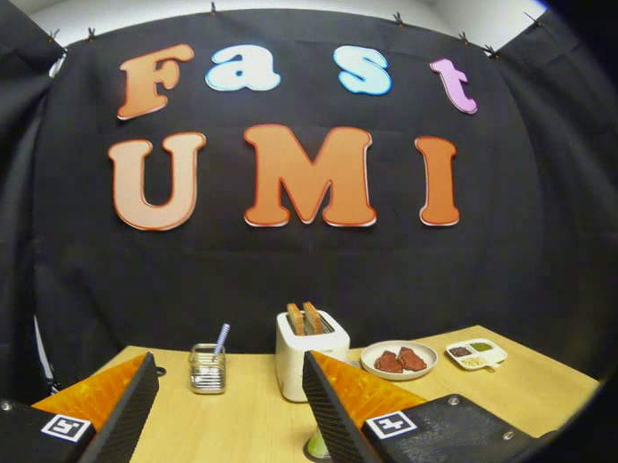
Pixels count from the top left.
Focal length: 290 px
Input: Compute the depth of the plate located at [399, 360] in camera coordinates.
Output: 63.9 centimeters
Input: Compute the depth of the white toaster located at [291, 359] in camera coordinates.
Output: 47.4 centimeters
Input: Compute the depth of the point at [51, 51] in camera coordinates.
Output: 57.9 centimeters
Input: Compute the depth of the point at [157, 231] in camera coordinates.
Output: 69.0 centimeters
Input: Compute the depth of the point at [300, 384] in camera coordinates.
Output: 45.9 centimeters
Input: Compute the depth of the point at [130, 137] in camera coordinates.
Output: 68.9 centimeters
